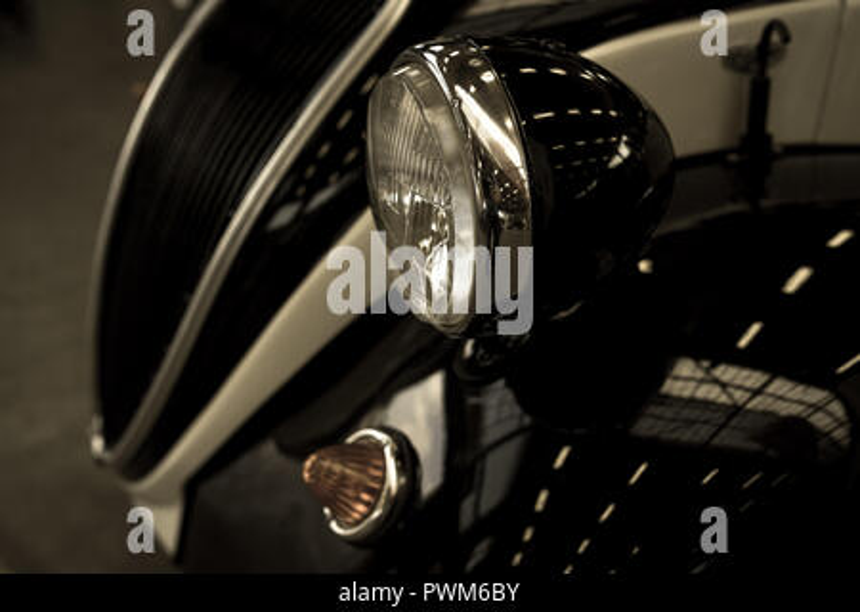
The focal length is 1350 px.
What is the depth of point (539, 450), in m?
0.982
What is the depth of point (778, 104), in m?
1.167
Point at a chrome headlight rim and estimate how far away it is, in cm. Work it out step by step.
Position in the image: (478, 153)
Edge pixels: (455, 39), (494, 318)
Size in pixels = √((494 − 455)² + (318 − 39)²) = 282 px
Actual size ≈ 18.1 cm
Depth = focal length × actual size / size in pixels = 1350 × 18.1 / 282 = 86.6 cm
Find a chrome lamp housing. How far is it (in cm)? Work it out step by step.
Position in the image: (513, 169)
Edge pixels: (367, 127), (662, 215)
Size in pixels = √((662 − 367)² + (215 − 127)²) = 308 px
Actual size ≈ 20.4 cm
Depth = focal length × actual size / size in pixels = 1350 × 20.4 / 308 = 89.4 cm
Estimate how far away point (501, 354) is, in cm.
102.7
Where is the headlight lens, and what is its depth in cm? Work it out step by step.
Position in the image: (448, 173)
Edge pixels: (436, 46), (459, 329)
Size in pixels = √((459 − 436)² + (329 − 46)²) = 284 px
Actual size ≈ 18.6 cm
Depth = focal length × actual size / size in pixels = 1350 × 18.6 / 284 = 88.4 cm
